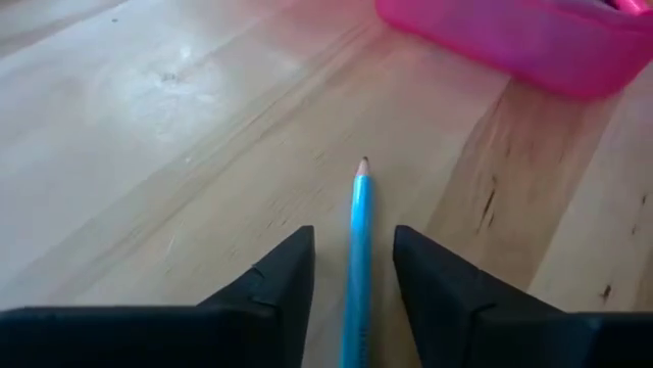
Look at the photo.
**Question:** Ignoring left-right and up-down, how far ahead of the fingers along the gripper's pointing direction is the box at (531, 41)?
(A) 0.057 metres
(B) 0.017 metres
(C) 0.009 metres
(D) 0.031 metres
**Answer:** (A)

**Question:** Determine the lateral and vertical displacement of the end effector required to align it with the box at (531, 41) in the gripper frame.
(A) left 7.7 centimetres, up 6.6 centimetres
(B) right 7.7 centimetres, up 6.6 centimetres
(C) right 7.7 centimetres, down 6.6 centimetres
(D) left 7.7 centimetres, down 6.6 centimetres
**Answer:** (B)

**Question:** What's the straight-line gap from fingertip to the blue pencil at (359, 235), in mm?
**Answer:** 7 millimetres

